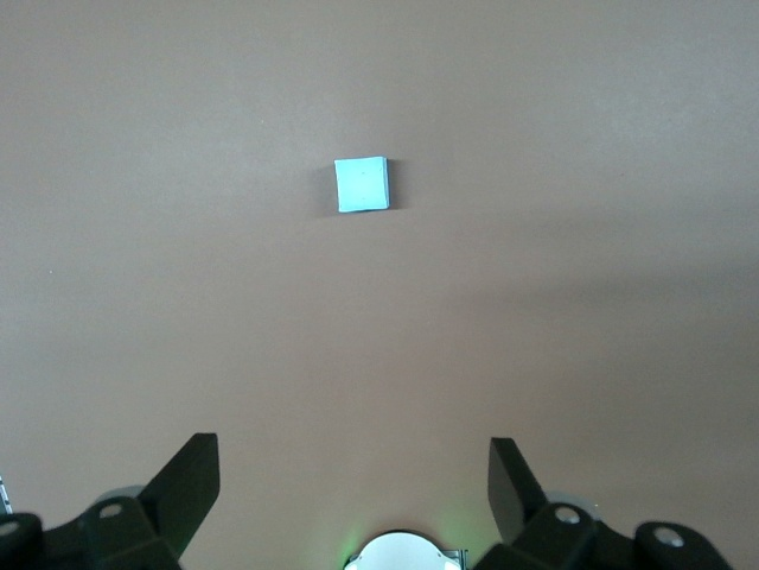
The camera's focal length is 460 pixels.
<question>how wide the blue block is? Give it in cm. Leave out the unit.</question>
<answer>6.0</answer>
